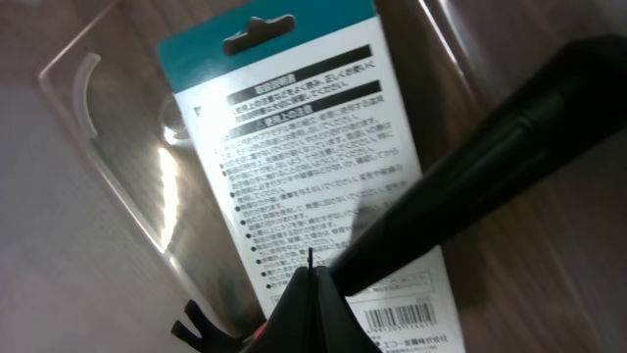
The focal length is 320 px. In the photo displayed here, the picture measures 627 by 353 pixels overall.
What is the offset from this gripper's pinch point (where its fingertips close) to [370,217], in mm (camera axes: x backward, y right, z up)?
(-15, 21, 20)

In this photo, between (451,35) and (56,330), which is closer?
(451,35)

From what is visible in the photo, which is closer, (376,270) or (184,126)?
(376,270)

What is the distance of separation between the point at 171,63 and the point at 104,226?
0.105 m

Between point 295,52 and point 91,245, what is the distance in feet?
0.501

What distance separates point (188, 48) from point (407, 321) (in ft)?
0.410

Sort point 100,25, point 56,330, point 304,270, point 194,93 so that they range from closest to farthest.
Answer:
point 304,270, point 194,93, point 100,25, point 56,330

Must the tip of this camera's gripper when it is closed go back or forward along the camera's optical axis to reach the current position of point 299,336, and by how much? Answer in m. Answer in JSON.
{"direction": "back", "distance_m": 0.038}

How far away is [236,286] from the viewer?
16.1cm

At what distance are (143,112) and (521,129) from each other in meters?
0.148

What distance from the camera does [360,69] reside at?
0.322 ft

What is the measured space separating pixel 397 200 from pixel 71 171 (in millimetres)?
159

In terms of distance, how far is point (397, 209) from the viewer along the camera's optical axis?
10.3 cm

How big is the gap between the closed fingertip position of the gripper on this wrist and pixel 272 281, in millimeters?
32

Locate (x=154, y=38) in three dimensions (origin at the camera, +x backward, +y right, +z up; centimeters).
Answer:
(-13.6, -6.7, 5.9)

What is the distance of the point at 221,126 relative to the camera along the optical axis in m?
0.110

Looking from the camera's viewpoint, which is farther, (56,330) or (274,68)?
(56,330)

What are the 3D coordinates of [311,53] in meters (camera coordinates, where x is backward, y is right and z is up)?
(-0.099, 0.000, 0.038)

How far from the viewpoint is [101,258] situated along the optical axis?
0.558 ft

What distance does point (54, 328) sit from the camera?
0.189 meters

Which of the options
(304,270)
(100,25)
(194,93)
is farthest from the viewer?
(100,25)

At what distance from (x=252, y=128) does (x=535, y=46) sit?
108 mm

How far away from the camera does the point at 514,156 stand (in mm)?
91

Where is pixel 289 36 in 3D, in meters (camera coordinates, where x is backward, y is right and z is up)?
(-0.099, -0.007, 0.043)

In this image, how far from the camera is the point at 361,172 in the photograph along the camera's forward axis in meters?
0.106

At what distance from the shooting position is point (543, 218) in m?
0.131

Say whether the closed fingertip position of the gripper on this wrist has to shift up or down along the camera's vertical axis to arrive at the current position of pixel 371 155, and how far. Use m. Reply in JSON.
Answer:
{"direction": "up", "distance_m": 0.041}
